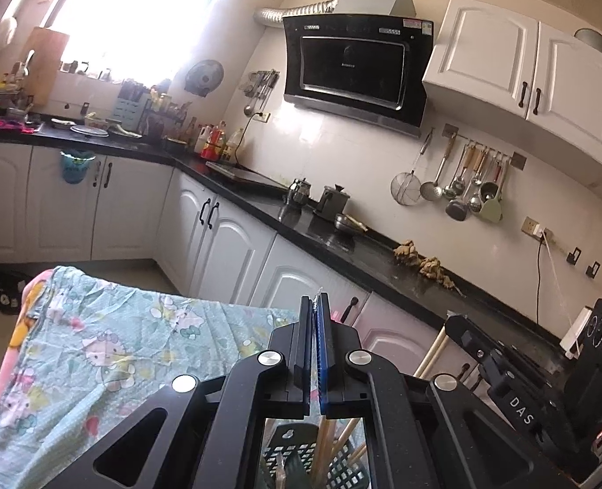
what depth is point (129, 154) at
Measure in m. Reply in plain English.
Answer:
Relative to the camera, point (129, 154) sits at a depth of 1.1 metres.
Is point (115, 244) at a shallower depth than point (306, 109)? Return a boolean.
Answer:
True
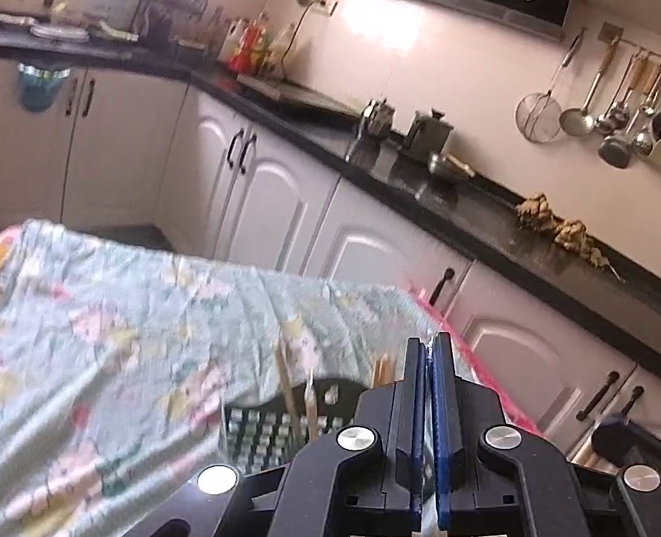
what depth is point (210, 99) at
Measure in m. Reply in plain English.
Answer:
Relative to the camera, point (210, 99) sits at a depth of 1.4 metres.
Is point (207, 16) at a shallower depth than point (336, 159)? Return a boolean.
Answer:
False
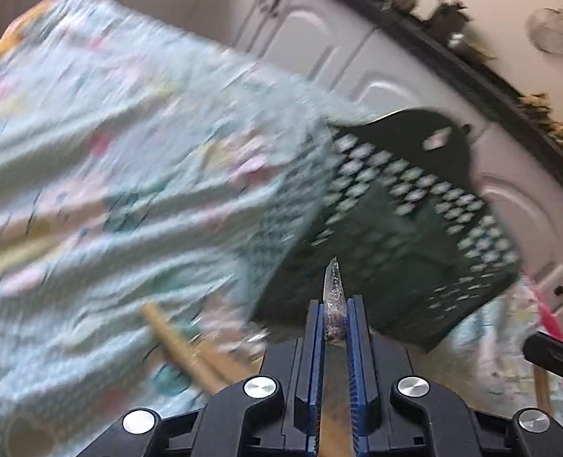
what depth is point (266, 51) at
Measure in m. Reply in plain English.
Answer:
Relative to the camera, point (266, 51) sits at a depth of 1.2 metres.
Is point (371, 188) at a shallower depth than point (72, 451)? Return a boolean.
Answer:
False
